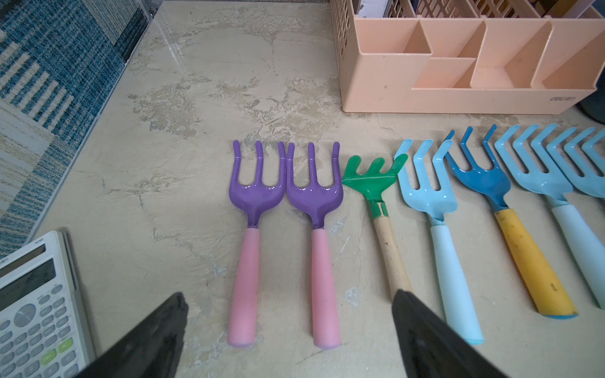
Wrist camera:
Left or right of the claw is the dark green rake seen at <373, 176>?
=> Right
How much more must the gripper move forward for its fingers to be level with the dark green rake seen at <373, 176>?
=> 185mm
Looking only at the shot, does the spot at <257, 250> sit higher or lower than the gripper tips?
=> Higher
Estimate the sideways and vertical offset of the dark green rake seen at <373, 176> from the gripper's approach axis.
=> Right: 102mm, down: 27mm
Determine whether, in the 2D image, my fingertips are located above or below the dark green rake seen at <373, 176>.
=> Below
